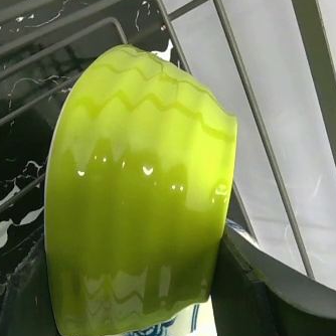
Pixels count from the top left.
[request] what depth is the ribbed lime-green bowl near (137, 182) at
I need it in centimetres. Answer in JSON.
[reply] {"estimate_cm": 10.3}
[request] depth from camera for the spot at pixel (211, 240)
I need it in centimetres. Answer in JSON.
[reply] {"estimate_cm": 11.6}
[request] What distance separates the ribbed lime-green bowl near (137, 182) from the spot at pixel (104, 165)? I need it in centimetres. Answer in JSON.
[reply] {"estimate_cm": 1.0}
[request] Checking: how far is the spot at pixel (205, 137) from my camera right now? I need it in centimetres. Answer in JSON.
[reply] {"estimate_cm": 11.6}
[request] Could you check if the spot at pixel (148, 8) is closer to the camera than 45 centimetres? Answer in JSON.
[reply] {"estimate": true}
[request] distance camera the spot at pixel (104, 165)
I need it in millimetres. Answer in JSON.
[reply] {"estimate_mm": 102}
